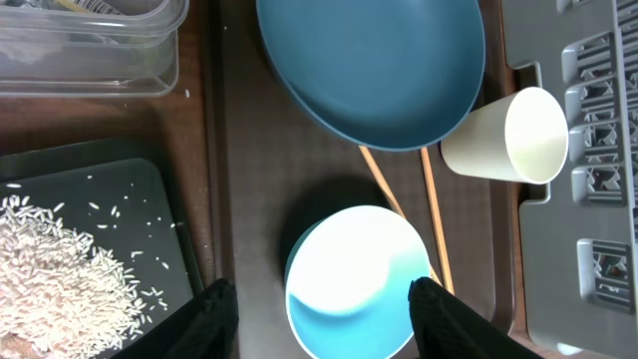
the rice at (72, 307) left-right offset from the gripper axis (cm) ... 15.7 to the left
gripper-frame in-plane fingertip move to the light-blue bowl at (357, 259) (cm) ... 3.2 to the right, then 11.4 down
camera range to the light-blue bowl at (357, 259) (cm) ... 28.2
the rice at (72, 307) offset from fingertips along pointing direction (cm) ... 7.5
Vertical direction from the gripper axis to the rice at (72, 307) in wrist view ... down
